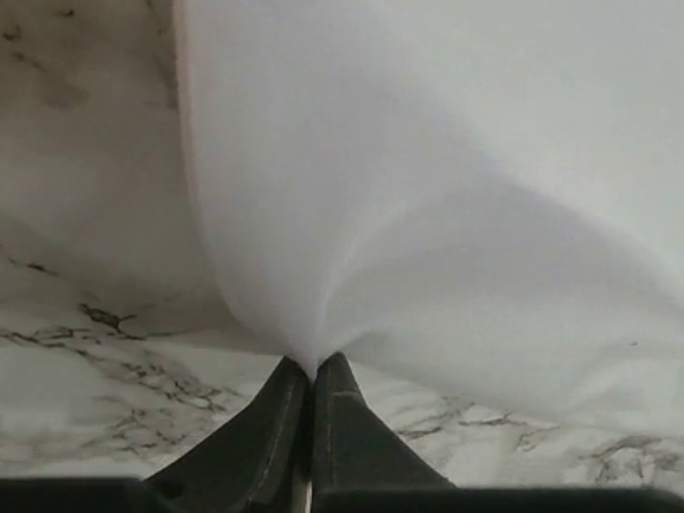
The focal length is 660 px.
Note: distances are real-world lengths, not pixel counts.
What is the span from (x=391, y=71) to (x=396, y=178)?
0.036 meters

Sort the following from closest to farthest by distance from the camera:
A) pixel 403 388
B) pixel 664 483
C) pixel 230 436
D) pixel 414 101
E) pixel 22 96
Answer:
pixel 230 436 → pixel 22 96 → pixel 414 101 → pixel 403 388 → pixel 664 483

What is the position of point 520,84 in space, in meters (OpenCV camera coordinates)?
(0.063, -0.061, 0.235)

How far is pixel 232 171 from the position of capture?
0.200 m

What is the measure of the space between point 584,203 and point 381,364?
0.107 metres

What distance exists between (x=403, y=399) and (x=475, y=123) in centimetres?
12.3

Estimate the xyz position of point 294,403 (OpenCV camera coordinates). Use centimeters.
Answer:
(-0.8, 2.4, 10.9)

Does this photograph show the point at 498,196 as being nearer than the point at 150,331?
No

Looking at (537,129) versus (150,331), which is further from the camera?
(537,129)

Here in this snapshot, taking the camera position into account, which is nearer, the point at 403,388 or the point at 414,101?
the point at 414,101

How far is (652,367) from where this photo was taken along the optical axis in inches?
12.70

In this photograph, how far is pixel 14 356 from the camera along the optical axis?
20.1cm

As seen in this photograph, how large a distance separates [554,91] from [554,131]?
1.6 centimetres

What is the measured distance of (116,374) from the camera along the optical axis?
220 millimetres

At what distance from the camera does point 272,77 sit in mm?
193

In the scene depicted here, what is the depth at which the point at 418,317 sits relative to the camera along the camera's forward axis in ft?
0.835

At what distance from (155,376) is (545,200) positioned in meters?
0.163

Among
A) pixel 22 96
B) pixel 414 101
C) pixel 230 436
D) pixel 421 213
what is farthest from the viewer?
pixel 421 213

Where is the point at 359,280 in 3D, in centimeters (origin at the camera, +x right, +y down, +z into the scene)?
(0.6, 0.9, 23.5)

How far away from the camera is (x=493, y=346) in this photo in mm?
279

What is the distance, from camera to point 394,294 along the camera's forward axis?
0.245 metres

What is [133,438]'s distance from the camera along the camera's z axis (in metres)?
0.234

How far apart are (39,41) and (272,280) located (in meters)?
0.097
